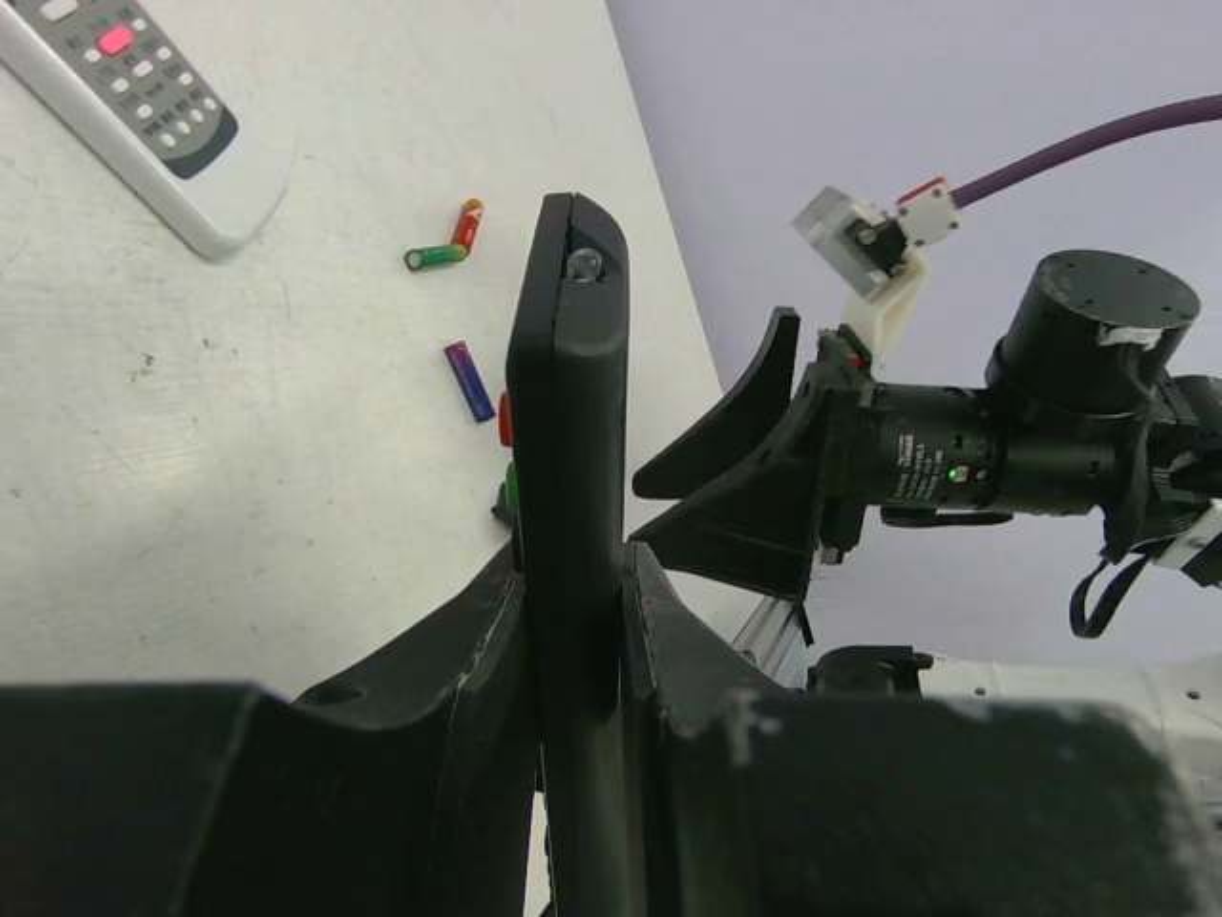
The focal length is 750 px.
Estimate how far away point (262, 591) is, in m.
0.255
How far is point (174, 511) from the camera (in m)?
0.235
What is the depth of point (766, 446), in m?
0.305
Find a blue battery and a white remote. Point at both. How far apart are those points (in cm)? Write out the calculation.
Blue battery: pixel (461, 358), depth ≈ 38.2 cm
White remote: pixel (96, 58), depth ≈ 22.8 cm
Difference in the image plane ≈ 10.9 cm
Depth difference = 38.2 - 22.8 = 15.4 cm
Total distance = √(difference in the image plane² + depth difference²) = √(10.9² + 15.4²) = 18.9 cm
